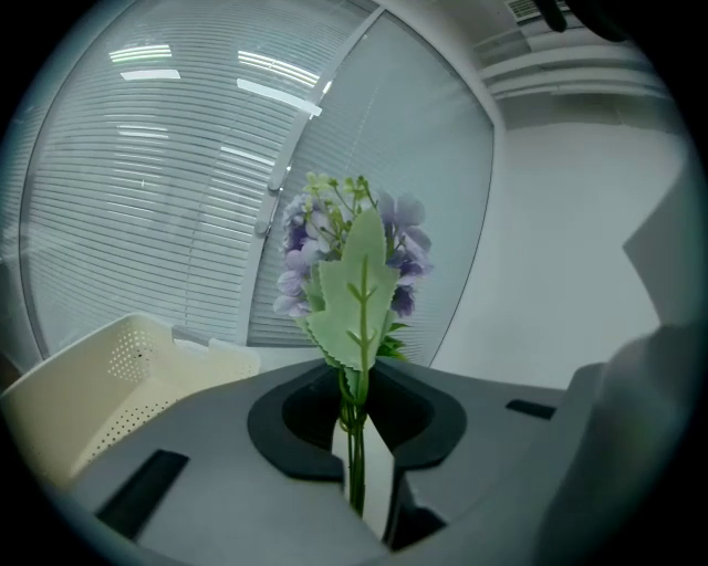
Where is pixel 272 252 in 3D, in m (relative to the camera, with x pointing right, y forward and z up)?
(-0.206, 0.398, 0.071)

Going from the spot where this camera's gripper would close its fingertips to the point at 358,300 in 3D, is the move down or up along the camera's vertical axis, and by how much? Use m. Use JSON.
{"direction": "up", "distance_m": 0.043}

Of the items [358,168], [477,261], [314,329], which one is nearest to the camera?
[314,329]

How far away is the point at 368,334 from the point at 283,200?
410 millimetres

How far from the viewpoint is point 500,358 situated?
0.69 m

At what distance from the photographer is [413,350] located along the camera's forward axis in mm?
827

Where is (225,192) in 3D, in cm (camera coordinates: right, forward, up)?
(-29.8, 30.4, 20.4)

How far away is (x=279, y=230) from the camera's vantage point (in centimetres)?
39.1

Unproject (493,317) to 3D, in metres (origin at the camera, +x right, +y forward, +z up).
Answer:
(0.795, 0.770, -0.212)

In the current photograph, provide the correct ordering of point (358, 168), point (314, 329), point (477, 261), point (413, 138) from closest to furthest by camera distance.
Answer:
1. point (314, 329)
2. point (358, 168)
3. point (413, 138)
4. point (477, 261)

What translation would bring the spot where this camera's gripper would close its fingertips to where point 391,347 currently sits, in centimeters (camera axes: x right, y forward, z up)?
(8.6, 28.7, -11.6)

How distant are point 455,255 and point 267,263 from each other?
84.8 centimetres

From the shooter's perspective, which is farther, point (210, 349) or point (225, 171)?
point (225, 171)

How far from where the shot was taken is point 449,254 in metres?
0.76

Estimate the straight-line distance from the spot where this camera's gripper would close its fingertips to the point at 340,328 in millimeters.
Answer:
37

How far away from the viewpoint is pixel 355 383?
9.2 centimetres

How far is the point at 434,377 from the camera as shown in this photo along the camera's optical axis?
2.83 inches

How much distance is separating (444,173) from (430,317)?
0.70 m

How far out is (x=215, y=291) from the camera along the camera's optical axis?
1.144ft

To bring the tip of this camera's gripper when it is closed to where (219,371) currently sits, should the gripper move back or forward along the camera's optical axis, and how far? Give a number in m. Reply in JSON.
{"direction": "forward", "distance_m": 0.087}

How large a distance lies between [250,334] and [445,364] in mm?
1082

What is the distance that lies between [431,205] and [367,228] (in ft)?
2.21

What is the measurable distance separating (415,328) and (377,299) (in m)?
0.78

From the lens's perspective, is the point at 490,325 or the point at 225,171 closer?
the point at 225,171

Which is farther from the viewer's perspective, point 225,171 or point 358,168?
point 358,168

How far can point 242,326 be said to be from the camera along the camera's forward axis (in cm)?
39.4

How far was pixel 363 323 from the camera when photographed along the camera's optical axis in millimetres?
90
